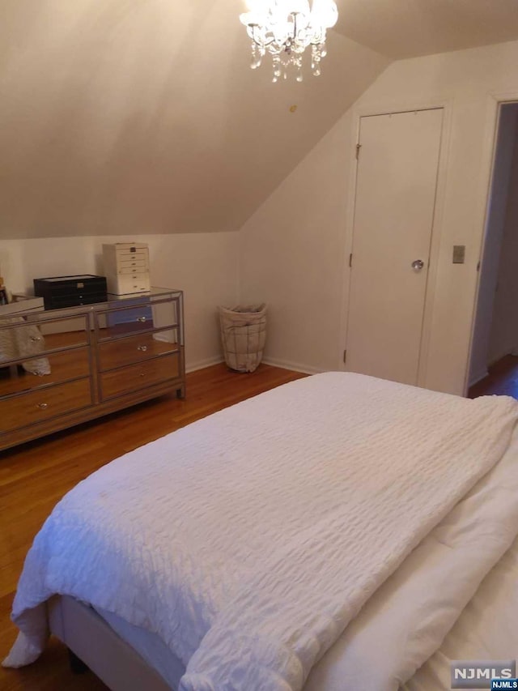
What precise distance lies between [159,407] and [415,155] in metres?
2.40

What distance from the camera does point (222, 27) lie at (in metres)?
2.46

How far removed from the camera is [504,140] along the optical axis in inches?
140

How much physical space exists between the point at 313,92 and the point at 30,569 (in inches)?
120

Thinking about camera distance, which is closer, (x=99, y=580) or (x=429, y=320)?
(x=99, y=580)

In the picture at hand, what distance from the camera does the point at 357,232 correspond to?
147 inches

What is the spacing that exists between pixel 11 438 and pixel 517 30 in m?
3.47

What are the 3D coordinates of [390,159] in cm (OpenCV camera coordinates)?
(89, -126, 349)

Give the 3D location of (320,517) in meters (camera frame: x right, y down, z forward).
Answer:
(0.15, 0.41, 1.21)

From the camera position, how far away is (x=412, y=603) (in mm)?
981

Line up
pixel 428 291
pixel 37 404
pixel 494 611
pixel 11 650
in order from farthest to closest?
pixel 428 291
pixel 37 404
pixel 11 650
pixel 494 611

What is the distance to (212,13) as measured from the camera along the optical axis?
236 centimetres

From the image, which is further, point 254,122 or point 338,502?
point 254,122

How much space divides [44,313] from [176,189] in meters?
1.27

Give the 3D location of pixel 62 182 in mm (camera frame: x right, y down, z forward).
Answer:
(-1098, -910, 2873)

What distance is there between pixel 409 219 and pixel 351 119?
0.83 m

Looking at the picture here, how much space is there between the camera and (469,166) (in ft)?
10.4

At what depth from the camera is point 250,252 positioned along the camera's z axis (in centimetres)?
441

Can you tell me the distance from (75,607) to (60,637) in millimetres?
203

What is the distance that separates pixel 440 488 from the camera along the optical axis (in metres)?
1.33

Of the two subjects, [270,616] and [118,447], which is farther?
[118,447]

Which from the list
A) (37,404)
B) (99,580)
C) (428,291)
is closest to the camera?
(99,580)

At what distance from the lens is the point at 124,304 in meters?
3.22
